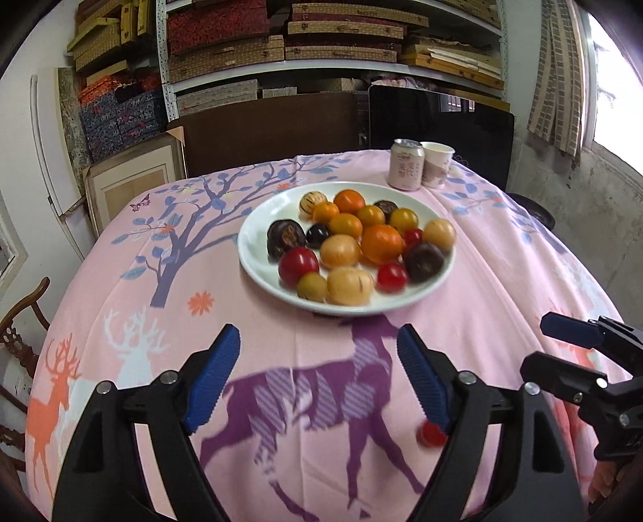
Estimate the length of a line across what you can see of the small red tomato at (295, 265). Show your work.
Actual size ≈ 3.9 cm
Opposite edges: (279, 276), (315, 254)
Size in the image = √((315 − 279)² + (276 − 254)²) = 42 px
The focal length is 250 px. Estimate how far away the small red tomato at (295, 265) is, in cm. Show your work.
Depth = focal length × actual size ÷ size in the image = 250 × 3.9 ÷ 42 = 23.2 cm
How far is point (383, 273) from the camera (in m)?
0.232
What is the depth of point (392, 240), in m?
0.248
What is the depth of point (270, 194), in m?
0.429
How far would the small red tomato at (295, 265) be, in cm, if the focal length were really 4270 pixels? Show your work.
Depth = focal length × actual size ÷ size in the image = 4270 × 3.9 ÷ 42 = 396.5 cm
